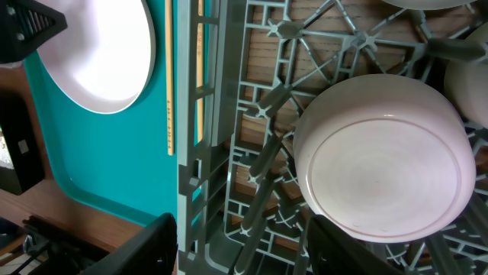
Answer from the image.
[INFO] the tray located at (114, 166) lateral displacement: Left: 20 cm.
[INFO] fingertips → the bowl located at (385, 160): 10 cm.
[INFO] measured depth of the tray located at (114, 166): 38 cm.
